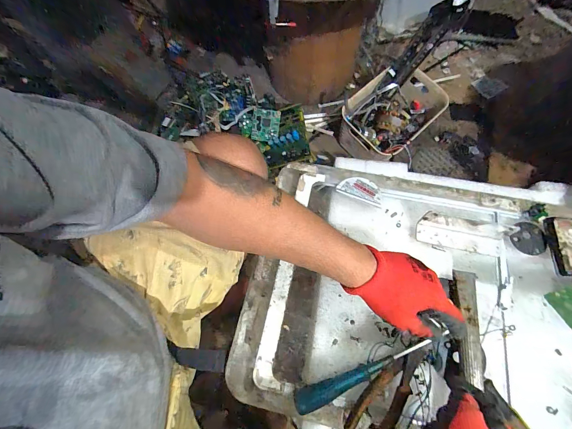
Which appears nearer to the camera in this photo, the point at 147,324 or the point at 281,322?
the point at 147,324

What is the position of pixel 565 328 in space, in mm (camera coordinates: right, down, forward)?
(406, 165, 413)

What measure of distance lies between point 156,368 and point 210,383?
0.43 meters

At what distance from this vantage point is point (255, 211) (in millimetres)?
291

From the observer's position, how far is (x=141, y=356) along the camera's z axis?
0.914 feet

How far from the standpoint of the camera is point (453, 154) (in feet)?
2.86

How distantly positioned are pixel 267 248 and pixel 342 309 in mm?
201

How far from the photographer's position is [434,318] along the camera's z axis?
337mm

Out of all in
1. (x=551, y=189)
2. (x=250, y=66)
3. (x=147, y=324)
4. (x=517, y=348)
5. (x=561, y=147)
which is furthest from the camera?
(x=250, y=66)

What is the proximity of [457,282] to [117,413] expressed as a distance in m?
0.45

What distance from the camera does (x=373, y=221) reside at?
498mm

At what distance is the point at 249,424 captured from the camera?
605 millimetres

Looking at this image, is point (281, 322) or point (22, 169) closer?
point (22, 169)

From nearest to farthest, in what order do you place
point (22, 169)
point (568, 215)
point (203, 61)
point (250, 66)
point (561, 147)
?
point (22, 169), point (568, 215), point (561, 147), point (250, 66), point (203, 61)

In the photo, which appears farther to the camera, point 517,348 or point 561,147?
point 561,147

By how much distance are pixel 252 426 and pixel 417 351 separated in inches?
16.30

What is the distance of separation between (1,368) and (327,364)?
35.0 centimetres

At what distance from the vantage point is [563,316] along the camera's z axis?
1.377 feet

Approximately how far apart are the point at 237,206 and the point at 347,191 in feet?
0.94

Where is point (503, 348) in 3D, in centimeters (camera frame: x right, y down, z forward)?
(30.9, 19.0, 40.5)

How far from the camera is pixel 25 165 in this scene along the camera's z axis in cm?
19.7

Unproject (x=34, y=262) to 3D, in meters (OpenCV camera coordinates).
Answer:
(-0.212, 0.040, 0.243)

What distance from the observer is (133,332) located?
29.8 centimetres
